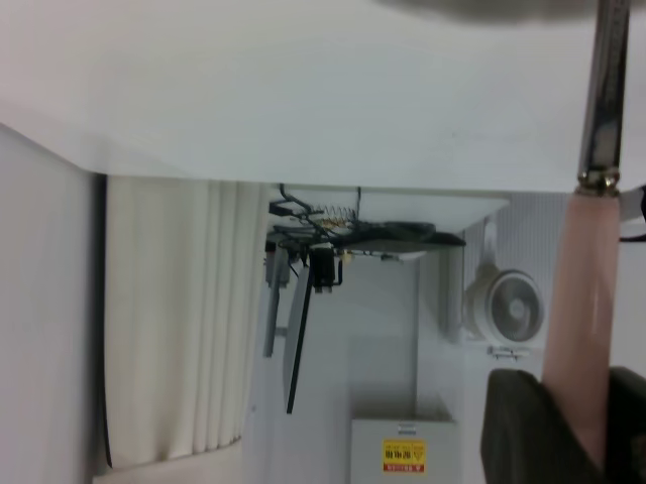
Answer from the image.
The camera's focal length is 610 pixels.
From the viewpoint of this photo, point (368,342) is 2.97 meters away.
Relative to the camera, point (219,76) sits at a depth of 0.37 meters.
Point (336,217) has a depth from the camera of 1.50 meters.
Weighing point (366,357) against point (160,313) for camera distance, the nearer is point (160,313).
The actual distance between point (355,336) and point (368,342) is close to 0.07 meters.
